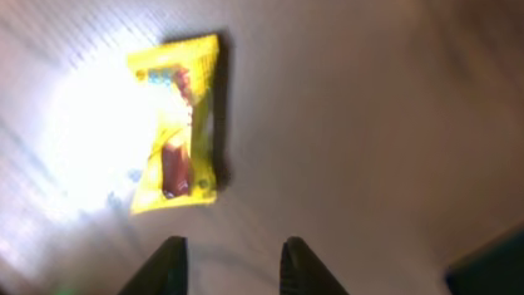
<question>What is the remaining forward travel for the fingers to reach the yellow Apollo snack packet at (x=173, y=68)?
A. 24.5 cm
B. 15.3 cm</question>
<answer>B. 15.3 cm</answer>
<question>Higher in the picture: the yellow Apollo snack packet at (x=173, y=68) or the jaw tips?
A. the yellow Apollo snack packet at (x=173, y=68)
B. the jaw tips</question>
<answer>A. the yellow Apollo snack packet at (x=173, y=68)</answer>
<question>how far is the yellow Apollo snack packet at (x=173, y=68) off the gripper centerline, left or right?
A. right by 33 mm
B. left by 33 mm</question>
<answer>B. left by 33 mm</answer>
